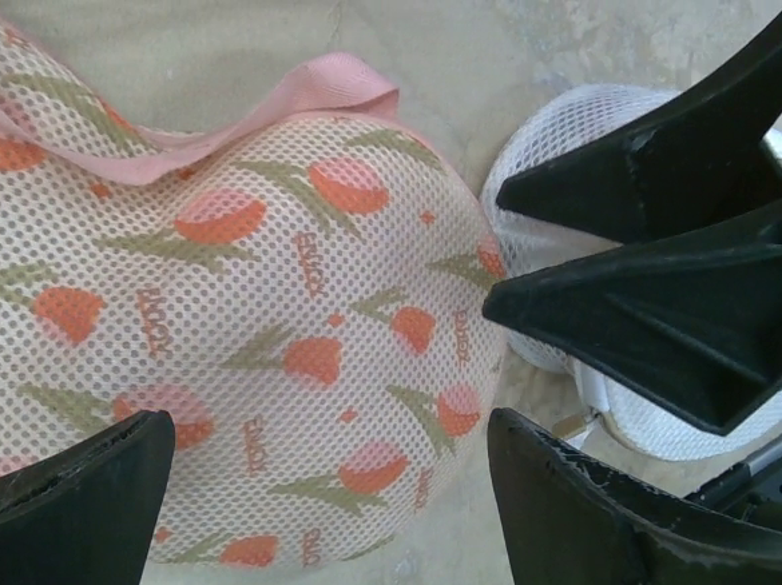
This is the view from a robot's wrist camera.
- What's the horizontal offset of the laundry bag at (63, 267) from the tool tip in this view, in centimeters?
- left by 8.1cm
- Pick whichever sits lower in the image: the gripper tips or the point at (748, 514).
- the point at (748, 514)
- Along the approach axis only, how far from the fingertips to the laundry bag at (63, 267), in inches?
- 1.9in
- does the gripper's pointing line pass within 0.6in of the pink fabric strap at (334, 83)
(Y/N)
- N
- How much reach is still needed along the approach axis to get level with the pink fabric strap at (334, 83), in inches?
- 4.7in
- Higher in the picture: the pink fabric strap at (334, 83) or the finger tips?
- the pink fabric strap at (334, 83)
